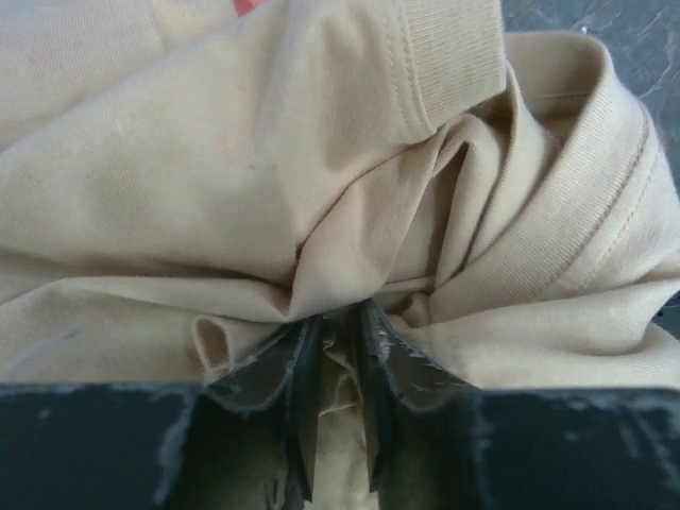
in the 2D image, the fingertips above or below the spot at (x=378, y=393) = above
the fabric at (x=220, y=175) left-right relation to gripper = left
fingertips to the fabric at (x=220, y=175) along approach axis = 10 mm
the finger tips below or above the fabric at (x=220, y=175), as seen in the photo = below
